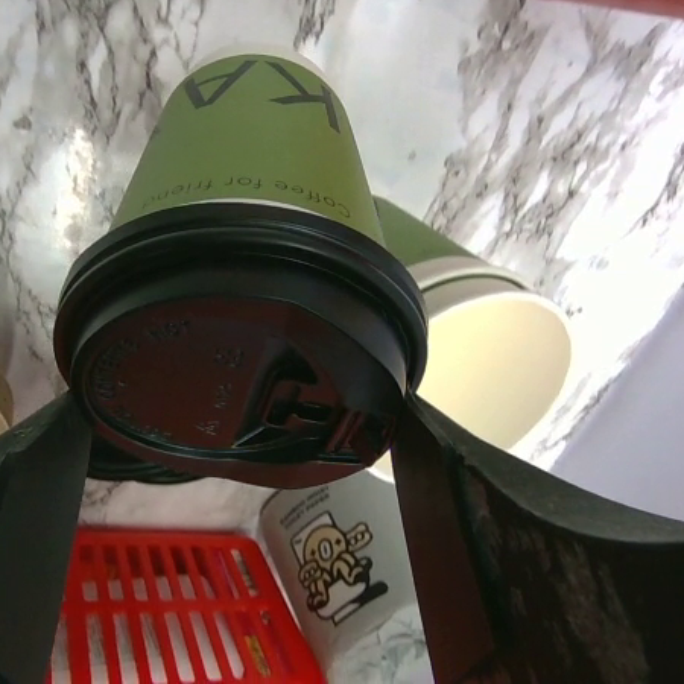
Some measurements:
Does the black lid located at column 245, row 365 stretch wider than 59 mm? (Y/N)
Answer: Y
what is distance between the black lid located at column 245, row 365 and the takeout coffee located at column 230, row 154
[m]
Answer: They're about 0.051 m apart.
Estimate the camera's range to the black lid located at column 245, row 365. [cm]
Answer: It's roughly 12.0 cm from the lens.
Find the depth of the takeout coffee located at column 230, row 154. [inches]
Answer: It's roughly 5.4 in from the lens.
